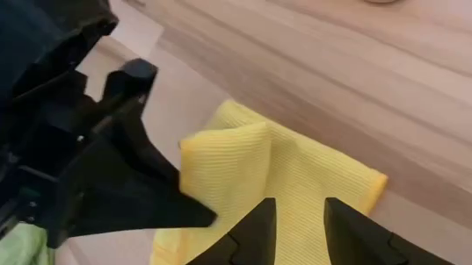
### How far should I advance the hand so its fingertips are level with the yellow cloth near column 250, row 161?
88 mm

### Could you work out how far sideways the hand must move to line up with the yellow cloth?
28 mm left

